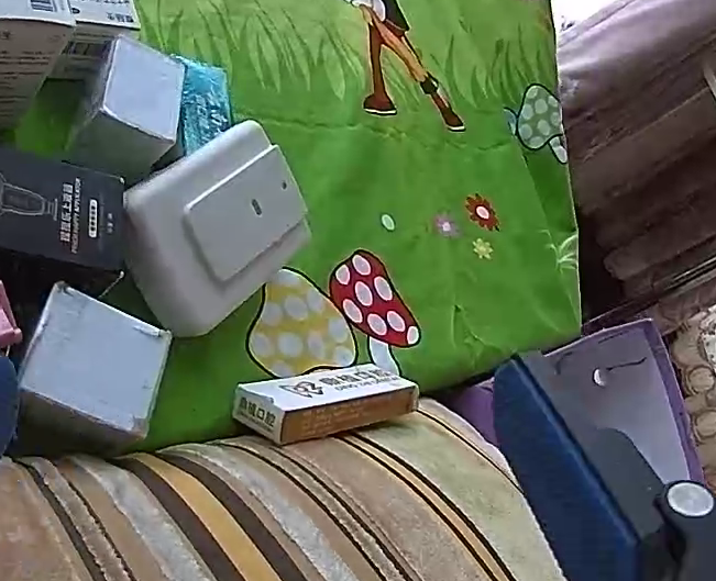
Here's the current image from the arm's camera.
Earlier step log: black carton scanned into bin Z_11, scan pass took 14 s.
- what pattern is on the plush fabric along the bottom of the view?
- stripes in browns, tan and yellow
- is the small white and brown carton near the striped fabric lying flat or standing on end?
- It's lying flat.
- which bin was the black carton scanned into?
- The black carton was scanned into bin Z_11.
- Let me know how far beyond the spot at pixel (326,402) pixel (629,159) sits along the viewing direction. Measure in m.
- 1.419 m
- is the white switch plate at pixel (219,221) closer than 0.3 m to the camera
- yes
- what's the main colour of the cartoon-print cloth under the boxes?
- green
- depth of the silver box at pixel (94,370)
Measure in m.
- 0.202 m
